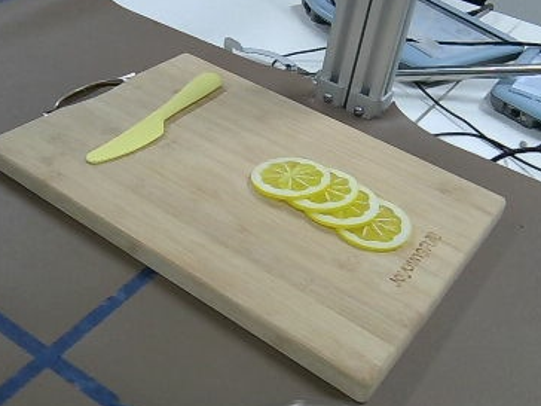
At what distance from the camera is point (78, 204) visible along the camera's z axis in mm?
466

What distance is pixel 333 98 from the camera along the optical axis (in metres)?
0.643

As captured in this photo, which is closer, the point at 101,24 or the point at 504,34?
the point at 101,24

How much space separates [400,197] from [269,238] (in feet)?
0.392

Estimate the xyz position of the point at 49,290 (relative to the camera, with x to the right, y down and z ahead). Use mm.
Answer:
(-137, 54, 421)

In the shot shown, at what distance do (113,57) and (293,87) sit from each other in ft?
0.595

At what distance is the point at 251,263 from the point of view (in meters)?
0.443

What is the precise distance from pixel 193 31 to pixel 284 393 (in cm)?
71.1

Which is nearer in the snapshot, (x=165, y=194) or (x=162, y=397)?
(x=162, y=397)

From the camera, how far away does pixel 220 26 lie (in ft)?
3.342

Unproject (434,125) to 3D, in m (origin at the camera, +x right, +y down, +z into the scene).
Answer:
(0.206, -0.097, 0.873)

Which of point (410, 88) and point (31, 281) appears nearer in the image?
point (31, 281)

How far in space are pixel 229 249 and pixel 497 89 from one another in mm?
596

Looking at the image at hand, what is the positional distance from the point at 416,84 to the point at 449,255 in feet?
1.723

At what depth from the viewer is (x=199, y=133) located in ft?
1.827

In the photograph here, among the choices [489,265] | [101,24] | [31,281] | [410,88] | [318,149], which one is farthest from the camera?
[410,88]

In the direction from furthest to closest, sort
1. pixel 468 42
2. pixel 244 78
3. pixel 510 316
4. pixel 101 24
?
pixel 468 42, pixel 101 24, pixel 244 78, pixel 510 316

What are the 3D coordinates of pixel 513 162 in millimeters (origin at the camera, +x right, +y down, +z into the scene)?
(287, -48, 825)

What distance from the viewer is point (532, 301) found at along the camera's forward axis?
48.1 centimetres

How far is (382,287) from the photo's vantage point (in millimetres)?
443

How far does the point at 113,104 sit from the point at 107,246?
158mm

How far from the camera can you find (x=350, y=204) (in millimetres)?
491

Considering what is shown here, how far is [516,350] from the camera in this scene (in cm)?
44.3
